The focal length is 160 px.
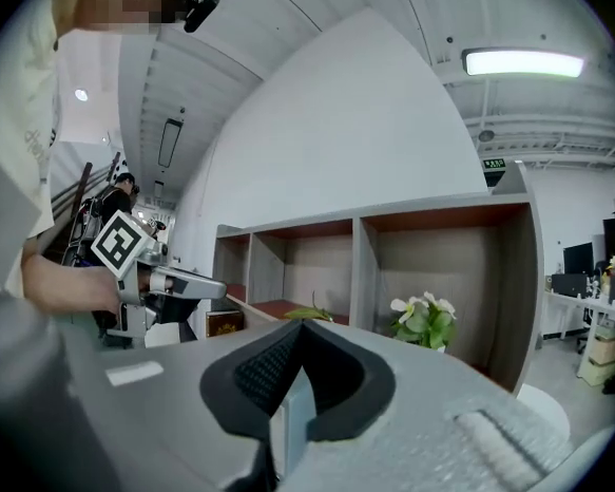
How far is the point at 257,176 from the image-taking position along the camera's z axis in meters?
0.733

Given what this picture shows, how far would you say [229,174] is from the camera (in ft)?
3.346

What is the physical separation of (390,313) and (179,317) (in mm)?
394

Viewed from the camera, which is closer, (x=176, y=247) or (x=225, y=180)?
(x=225, y=180)

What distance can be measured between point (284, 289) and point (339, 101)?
27.69 inches

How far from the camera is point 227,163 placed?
110.9 centimetres

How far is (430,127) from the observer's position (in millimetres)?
273

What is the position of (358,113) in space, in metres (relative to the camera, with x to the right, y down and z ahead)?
(0.164, -0.419, 0.404)

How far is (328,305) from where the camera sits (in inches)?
15.97

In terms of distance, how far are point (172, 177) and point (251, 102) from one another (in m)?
3.042

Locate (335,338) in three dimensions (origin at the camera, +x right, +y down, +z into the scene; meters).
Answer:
(0.016, 0.050, 0.079)

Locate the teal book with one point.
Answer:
(290,420)

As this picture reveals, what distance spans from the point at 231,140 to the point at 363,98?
124.4cm

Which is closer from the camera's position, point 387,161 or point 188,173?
point 387,161

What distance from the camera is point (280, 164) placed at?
2.050 feet

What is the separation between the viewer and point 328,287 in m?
0.413

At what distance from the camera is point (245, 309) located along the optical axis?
65.7 cm

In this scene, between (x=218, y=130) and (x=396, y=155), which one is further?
(x=218, y=130)
